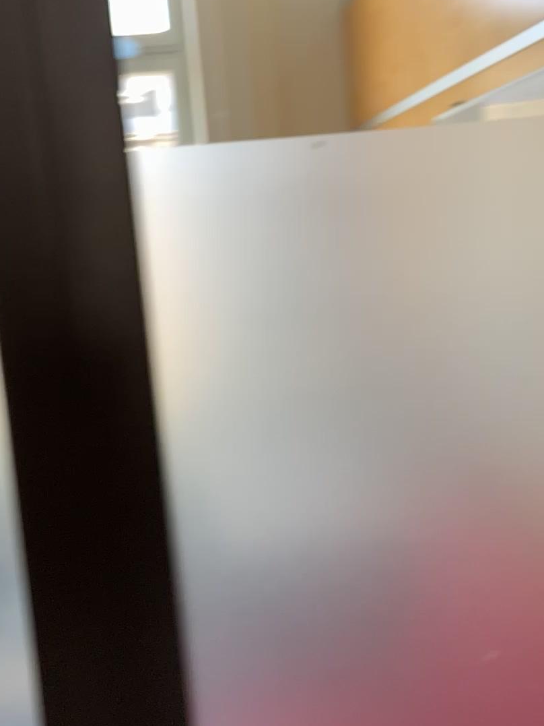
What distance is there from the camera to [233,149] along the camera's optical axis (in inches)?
43.9

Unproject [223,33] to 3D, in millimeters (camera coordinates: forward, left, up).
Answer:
(4804, 210, 1432)

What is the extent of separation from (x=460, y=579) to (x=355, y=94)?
12.0ft

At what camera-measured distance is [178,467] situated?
1.12 m

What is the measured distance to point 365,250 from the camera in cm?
113

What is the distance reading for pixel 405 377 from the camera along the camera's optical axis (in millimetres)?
1146

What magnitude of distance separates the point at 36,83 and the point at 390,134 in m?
0.37

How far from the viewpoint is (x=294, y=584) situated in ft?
3.76

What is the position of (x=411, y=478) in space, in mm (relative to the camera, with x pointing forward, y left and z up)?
(1156, -148, -123)

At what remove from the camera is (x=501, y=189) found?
114 cm

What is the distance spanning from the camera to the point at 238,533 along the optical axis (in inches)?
44.7

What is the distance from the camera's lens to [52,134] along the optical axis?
1.05 metres

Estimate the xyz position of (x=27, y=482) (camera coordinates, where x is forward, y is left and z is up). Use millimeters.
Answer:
(1099, 250, -122)

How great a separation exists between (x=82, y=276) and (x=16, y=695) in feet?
1.48

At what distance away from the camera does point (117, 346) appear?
1068 millimetres
